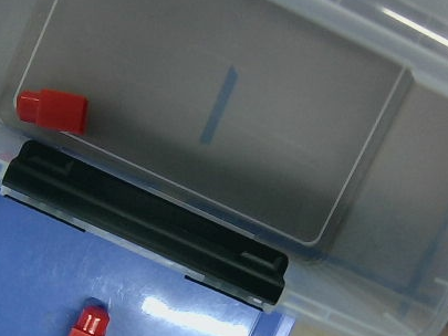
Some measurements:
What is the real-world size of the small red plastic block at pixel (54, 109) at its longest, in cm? 5.9 centimeters.
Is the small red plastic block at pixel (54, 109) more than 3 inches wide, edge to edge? No.
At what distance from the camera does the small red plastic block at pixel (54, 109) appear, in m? 0.426 meters.
